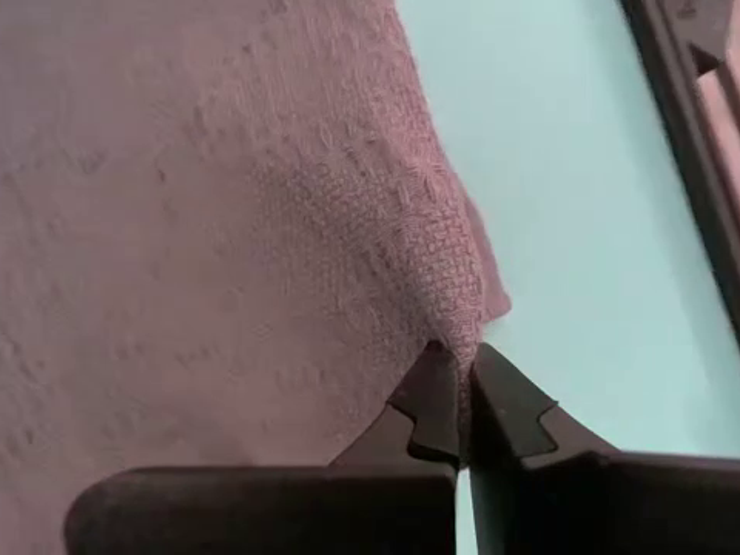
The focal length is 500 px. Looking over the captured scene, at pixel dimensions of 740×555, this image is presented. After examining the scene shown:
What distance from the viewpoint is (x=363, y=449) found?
62mm

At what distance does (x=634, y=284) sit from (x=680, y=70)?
0.462ft

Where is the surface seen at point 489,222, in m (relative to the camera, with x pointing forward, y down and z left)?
(0.276, -0.031, -0.068)

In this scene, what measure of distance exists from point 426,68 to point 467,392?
24.2cm

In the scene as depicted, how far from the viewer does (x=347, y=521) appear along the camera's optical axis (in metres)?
0.034

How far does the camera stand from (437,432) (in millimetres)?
65

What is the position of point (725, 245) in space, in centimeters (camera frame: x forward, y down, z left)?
(29.6, -2.0, -22.5)

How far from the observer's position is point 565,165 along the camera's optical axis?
11.66 inches

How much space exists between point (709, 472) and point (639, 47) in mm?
366

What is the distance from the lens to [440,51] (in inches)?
11.24

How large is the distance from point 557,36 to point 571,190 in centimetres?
10.4

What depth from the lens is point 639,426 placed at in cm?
28.3

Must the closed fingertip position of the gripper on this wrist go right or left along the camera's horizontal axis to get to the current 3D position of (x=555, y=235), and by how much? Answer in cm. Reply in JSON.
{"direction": "right", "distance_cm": 9.2}

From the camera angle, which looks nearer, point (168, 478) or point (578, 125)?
point (168, 478)

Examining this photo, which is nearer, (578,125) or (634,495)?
(634,495)

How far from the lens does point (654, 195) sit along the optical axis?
0.310 metres

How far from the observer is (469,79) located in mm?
288

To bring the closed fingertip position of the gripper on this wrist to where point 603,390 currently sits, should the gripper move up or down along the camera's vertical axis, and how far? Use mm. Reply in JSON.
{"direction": "down", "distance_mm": 47}

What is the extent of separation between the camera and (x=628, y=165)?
308mm

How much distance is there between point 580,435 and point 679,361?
0.945ft

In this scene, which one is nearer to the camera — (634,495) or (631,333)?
(634,495)

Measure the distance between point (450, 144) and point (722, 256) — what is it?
19.1 cm

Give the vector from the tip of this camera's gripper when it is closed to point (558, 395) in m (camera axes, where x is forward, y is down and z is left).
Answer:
(0.164, 0.047, -0.088)

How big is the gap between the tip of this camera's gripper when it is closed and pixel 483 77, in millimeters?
235

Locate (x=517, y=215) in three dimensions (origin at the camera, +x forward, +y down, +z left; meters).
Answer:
(0.282, -0.036, -0.086)
